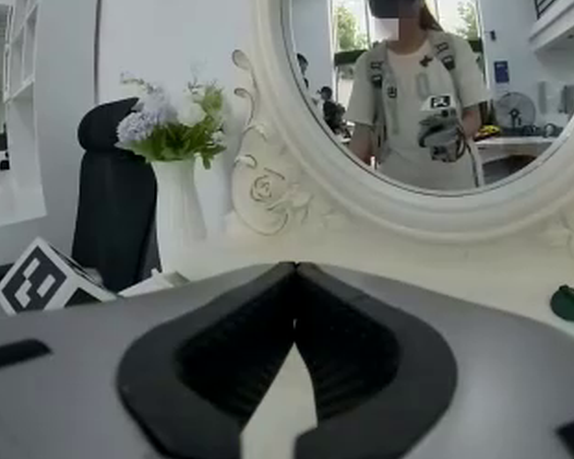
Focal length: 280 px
At what distance from the camera does the surface at (427, 244) appear? (in m) A rough figure will do. Leave out the unit.

0.34

Distance between the surface at (493, 47) and the surface at (294, 196) please
(in m) A rough figure will do. Leave out the unit.

0.35

Of the surface at (294, 196) and the surface at (74, 153), which lies nearer to the camera?

surface at (294, 196)

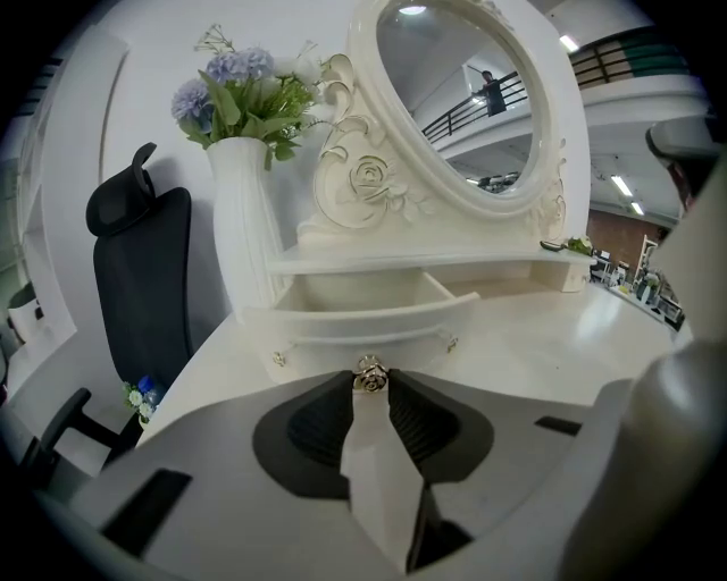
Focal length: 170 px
At what distance from the camera does the surface at (461, 255) appear? (in m) A rough figure will do. Leave out the unit.

0.17

Distance between the surface at (292, 218) and the surface at (240, 266) please
(in m) A rough figure will do. Leave out the unit.

0.12

Of the surface at (240, 266) and the surface at (419, 179), which lies nearer to the camera?

surface at (240, 266)

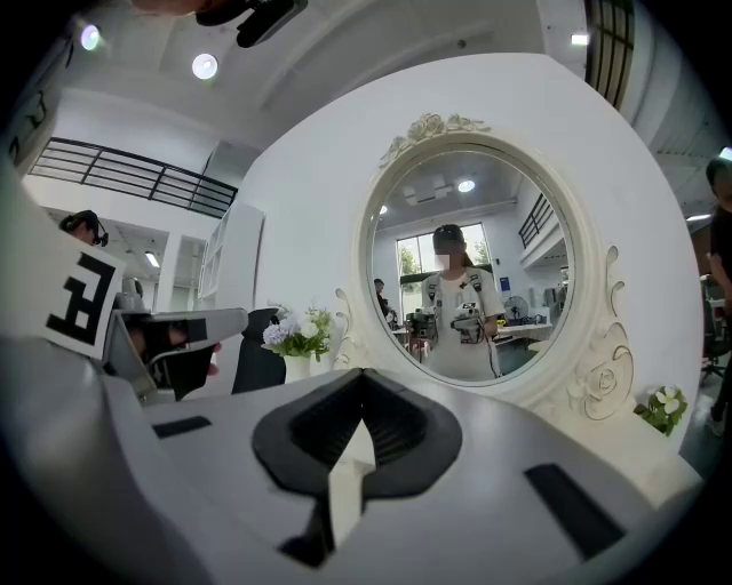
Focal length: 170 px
At what distance from the camera does the surface at (359, 446) appear? (in m) A rough figure will do. Leave out the unit.

0.26

Distance between the surface at (359, 446) and the surface at (207, 256) please
(in m) A rough figure will do. Leave out the unit.

1.90

Of the surface at (400, 205) and the surface at (522, 298), which lies nearer to the camera?

surface at (522, 298)

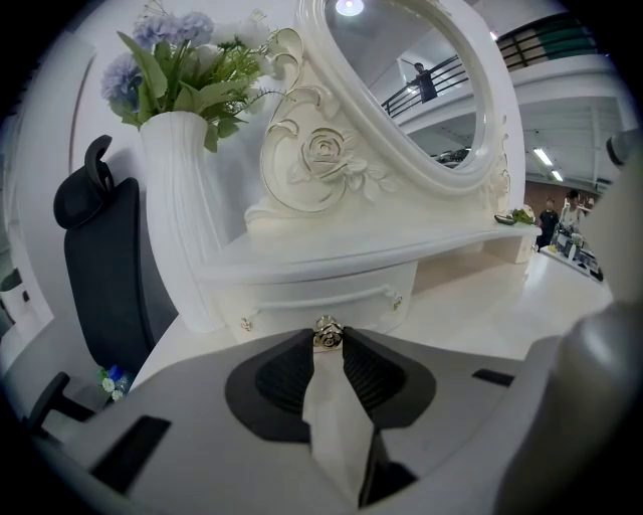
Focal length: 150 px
At what distance from the camera does the surface at (313, 147) appear? (in m) A rough figure will do. Leave out the unit.

0.17

Distance between the drawer at (333, 293) and the small metal knob at (326, 331) please
(in m) A rough figure will do. Leave out the unit.

0.03

Of the surface at (324, 179) and the small metal knob at (326, 331), which lies nearer to the camera?

small metal knob at (326, 331)

